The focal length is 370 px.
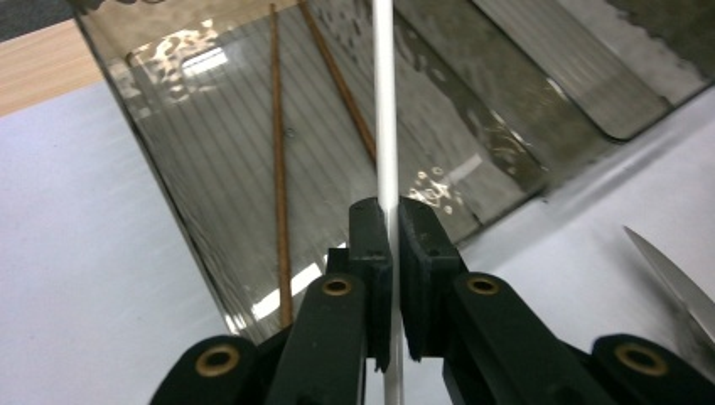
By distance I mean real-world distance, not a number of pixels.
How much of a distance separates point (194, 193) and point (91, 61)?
0.160 metres

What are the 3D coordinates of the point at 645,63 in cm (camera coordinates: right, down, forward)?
(23.8, -11.6, 30.1)

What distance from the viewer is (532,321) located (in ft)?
0.198

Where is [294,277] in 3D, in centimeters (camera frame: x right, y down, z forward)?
(-3.8, 4.4, 21.9)

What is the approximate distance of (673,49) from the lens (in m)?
0.306

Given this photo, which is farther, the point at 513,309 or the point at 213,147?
the point at 213,147

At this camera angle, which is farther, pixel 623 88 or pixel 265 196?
pixel 623 88

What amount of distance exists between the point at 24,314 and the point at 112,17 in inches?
8.19

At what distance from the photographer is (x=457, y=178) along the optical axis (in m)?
0.250

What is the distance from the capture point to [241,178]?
0.241 meters

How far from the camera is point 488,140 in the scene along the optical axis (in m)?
0.206

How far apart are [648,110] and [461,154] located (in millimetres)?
174

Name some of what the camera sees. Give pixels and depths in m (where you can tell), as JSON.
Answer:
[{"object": "white chopstick", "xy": [385, 127]}, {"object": "brown chopsticks", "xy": [279, 169], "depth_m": 0.243}]

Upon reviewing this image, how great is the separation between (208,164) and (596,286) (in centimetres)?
26.3

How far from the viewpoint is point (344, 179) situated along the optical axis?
9.64 inches

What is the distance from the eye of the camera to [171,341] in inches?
8.02

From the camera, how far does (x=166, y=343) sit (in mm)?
203

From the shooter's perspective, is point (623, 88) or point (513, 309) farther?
point (623, 88)
